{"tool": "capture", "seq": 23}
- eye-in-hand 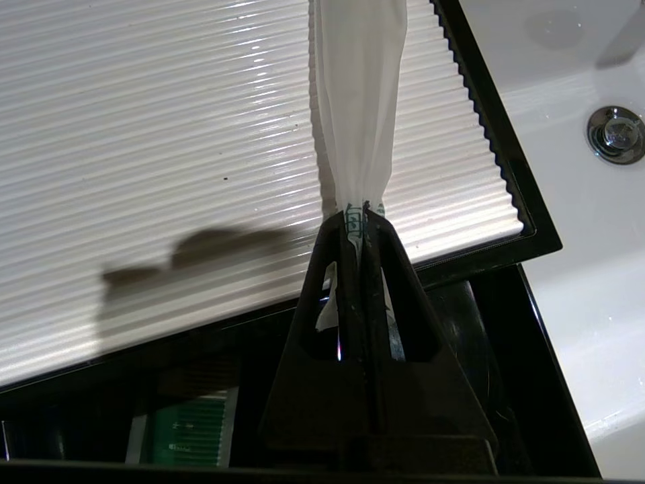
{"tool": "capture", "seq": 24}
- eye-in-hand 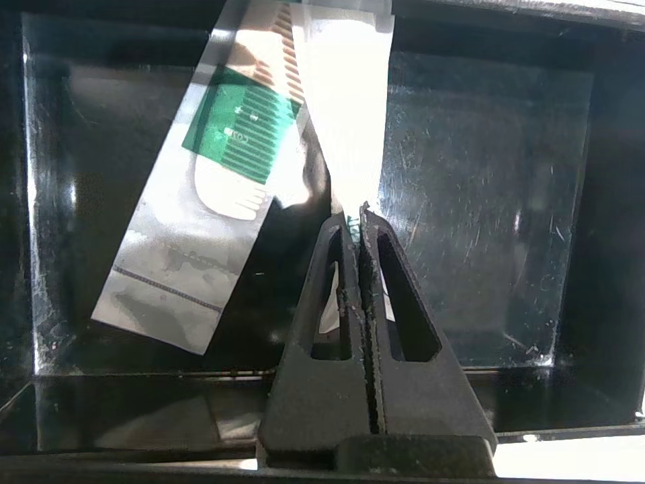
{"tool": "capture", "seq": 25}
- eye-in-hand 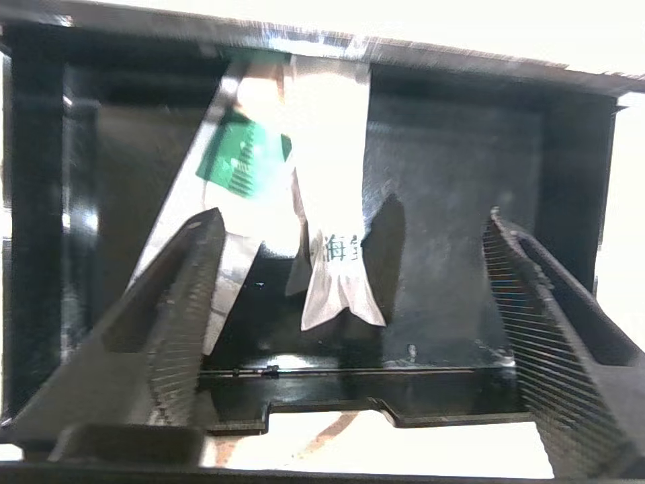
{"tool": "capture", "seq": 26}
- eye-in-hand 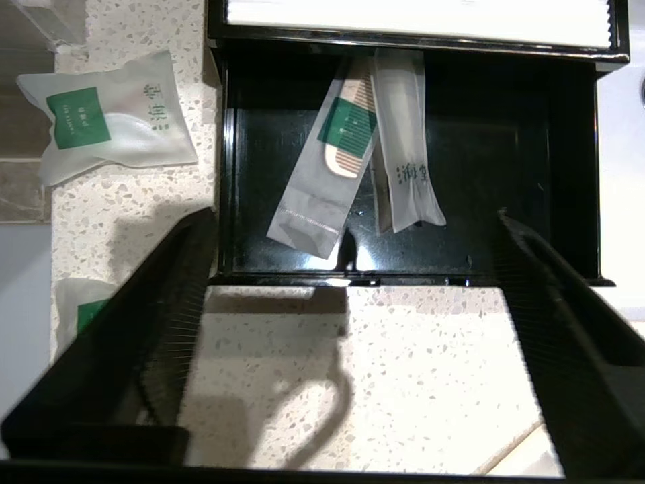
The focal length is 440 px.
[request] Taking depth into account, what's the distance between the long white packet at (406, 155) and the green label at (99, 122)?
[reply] 6.7 inches.
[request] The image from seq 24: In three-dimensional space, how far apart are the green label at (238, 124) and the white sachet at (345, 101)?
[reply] 1.4 inches.
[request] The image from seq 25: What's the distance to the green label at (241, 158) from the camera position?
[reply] 6.5 inches.
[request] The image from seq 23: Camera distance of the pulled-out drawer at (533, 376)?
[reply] 6.4 inches.
